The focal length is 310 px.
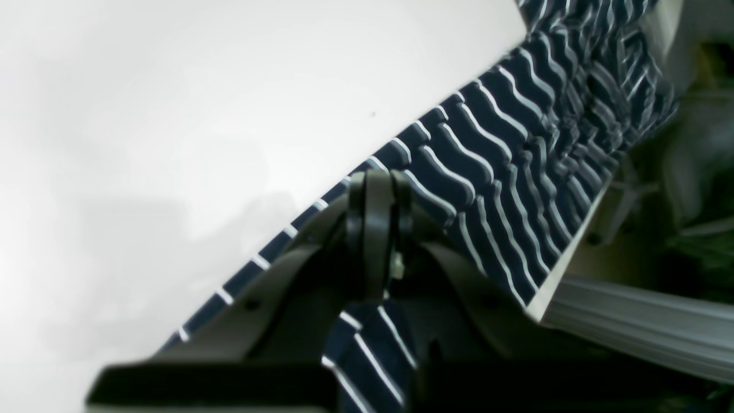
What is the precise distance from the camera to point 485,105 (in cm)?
30.5

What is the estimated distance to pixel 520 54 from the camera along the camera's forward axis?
331 mm

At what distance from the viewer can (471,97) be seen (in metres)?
0.300

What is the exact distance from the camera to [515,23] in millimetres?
333

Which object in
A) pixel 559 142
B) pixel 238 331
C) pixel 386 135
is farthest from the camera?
pixel 559 142

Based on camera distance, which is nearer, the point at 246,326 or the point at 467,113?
the point at 246,326

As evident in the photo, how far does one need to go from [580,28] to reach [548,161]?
0.172m

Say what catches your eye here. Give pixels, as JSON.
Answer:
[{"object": "grey rail", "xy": [631, 326]}, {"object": "T-shirt", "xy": [487, 172]}]

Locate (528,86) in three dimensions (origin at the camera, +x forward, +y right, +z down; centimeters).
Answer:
(32.9, 16.5, -13.0)

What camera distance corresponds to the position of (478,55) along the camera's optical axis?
12.13 inches

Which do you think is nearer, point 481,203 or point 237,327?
point 237,327

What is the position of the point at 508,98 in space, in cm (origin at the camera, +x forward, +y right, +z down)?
(31.6, 13.7, -11.2)

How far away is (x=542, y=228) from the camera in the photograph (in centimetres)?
35.0

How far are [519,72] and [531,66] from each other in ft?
0.072

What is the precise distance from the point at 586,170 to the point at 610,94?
0.406ft

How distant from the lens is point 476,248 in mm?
302

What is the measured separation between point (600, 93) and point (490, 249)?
29.4 cm

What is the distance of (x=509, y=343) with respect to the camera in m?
0.056
